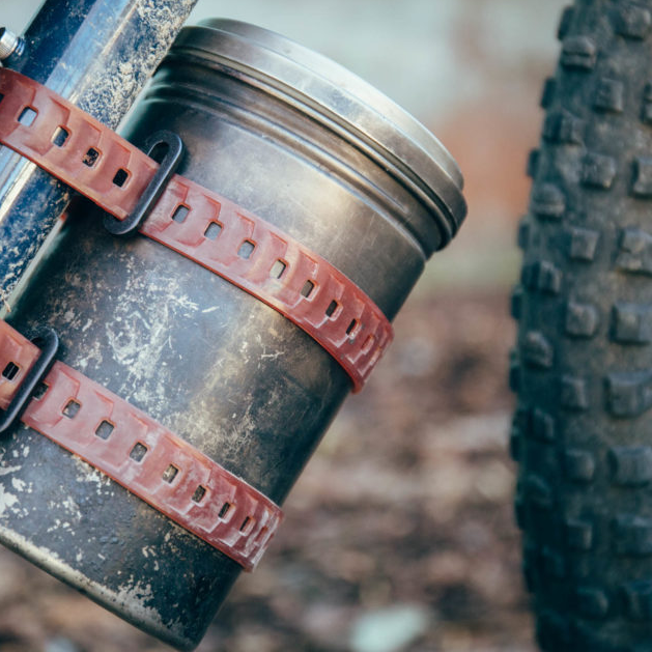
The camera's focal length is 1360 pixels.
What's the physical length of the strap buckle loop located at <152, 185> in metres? 0.035 metres
